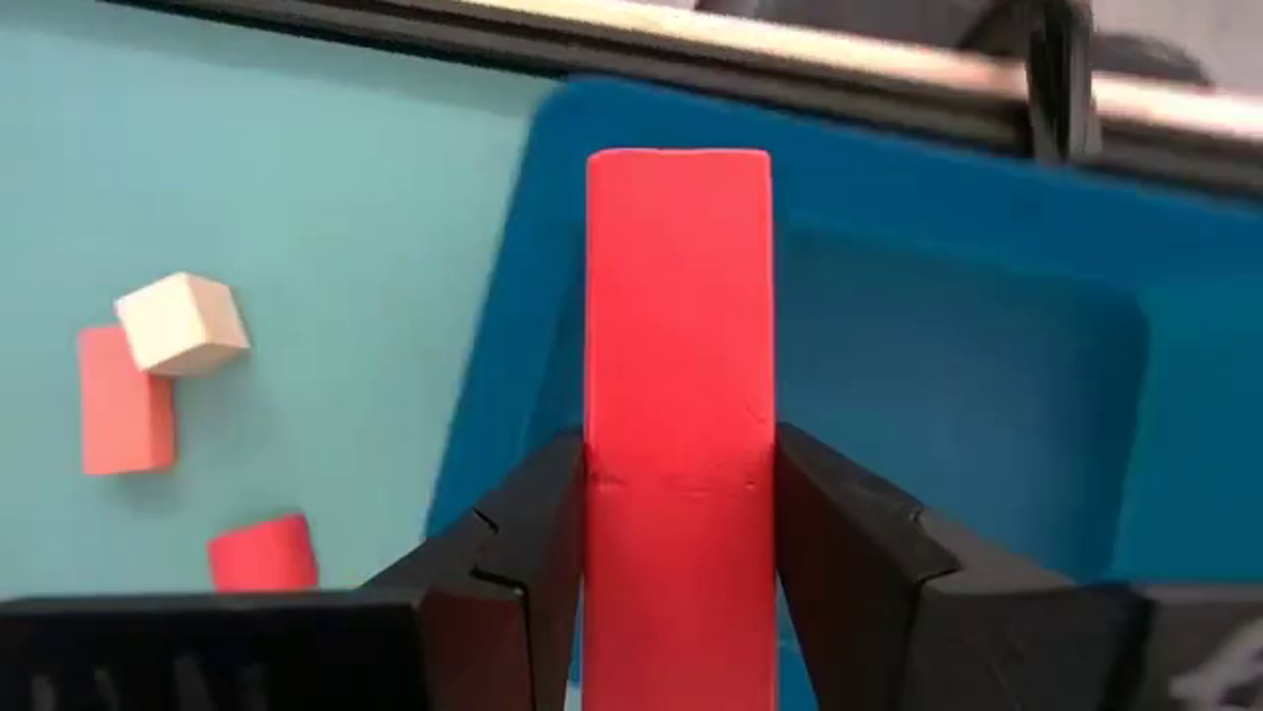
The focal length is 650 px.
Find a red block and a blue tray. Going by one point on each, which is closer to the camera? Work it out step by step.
Red block: at (677, 376), depth ≈ 9.5 cm
Blue tray: at (987, 376), depth ≈ 25.5 cm
Comparison: 9.5 < 25.5
Answer: red block
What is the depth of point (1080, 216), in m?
0.216
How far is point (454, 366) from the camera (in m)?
0.272
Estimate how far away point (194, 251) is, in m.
0.287
